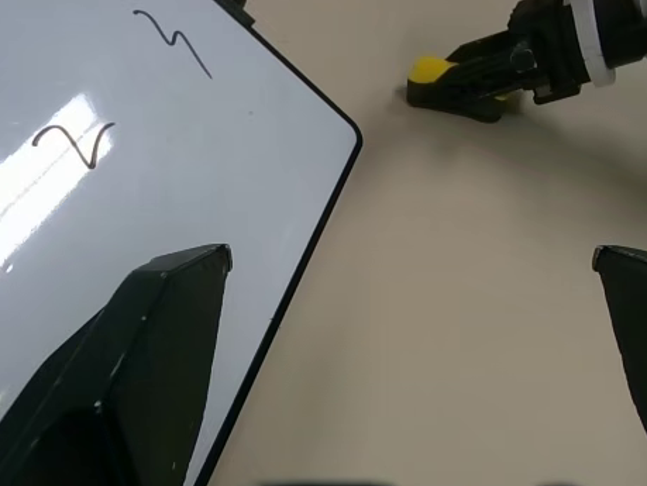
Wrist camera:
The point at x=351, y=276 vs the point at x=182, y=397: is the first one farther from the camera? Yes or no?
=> yes
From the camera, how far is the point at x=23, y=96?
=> 218 mm
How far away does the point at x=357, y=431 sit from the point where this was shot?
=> 235 mm
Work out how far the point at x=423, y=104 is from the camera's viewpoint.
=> 377 mm
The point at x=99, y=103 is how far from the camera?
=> 236 mm
